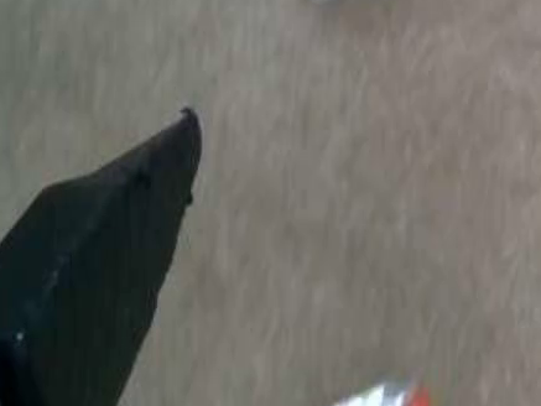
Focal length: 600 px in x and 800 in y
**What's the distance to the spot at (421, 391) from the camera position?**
About 31.1 centimetres.

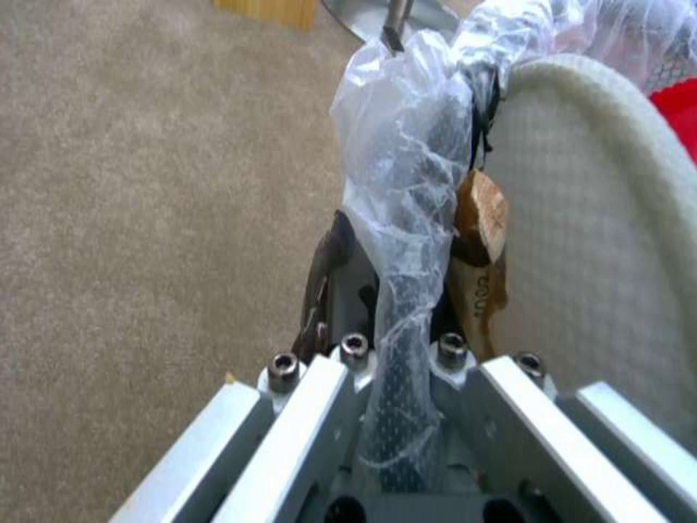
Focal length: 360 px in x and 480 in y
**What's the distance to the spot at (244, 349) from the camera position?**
About 43.3 centimetres.

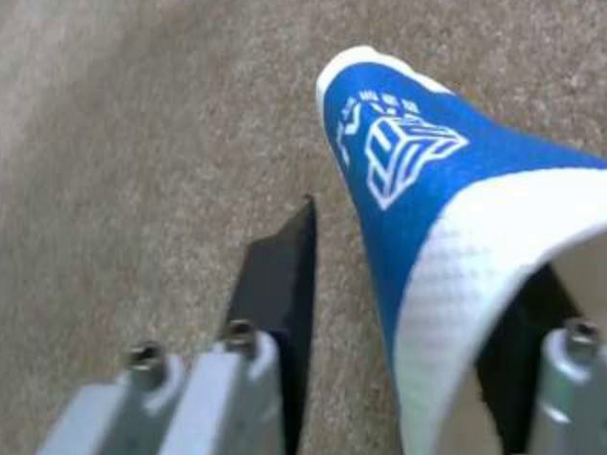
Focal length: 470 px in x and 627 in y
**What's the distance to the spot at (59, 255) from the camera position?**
About 37.8 centimetres.

